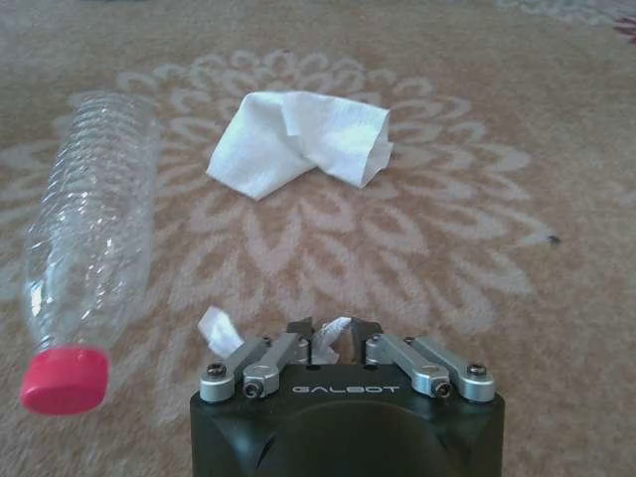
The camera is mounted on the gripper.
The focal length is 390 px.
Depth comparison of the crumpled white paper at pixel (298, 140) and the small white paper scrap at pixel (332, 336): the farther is the crumpled white paper.
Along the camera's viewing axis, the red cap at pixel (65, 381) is 15.7 cm out.
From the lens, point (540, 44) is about 53.1 cm away.
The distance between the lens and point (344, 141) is 30.6 cm.
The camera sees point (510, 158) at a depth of 34.8 cm.
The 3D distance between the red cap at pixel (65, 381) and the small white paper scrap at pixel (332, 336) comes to 12.3 cm.
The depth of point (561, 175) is 33.4 cm.
